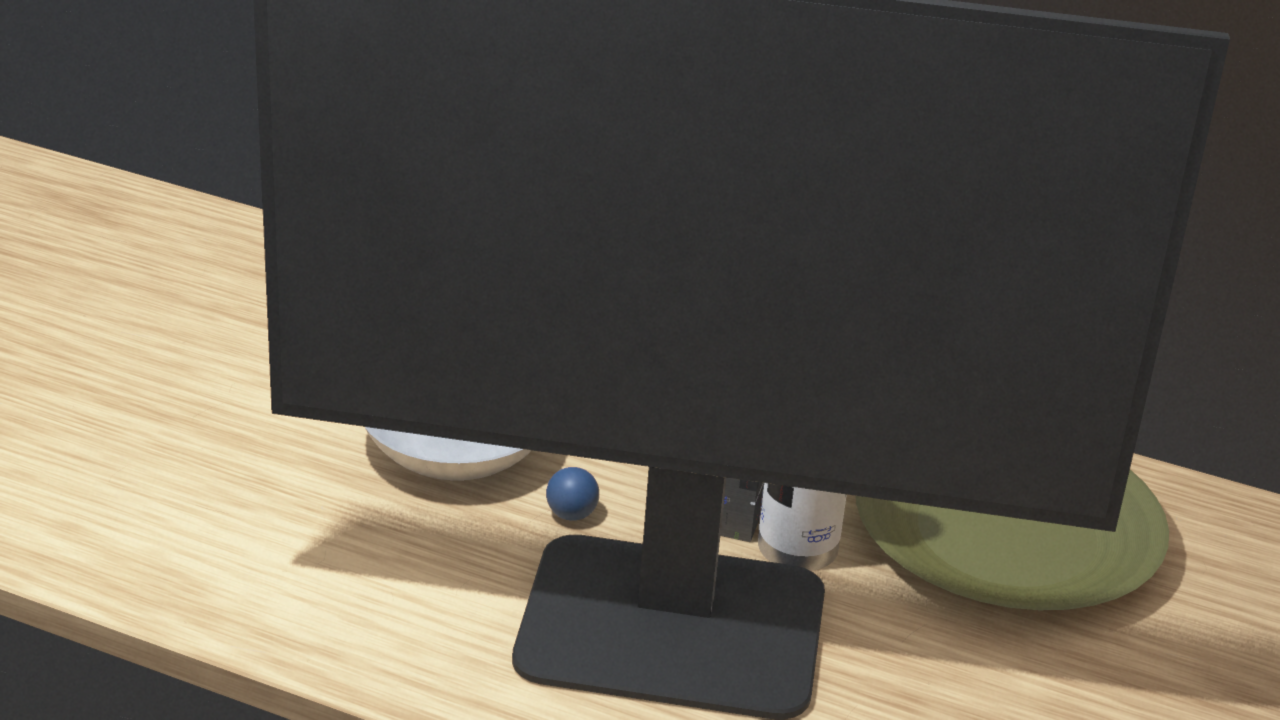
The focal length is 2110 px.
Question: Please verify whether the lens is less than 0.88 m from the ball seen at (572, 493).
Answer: No

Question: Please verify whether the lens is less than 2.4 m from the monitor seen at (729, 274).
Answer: Yes

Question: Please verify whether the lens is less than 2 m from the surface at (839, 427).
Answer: Yes

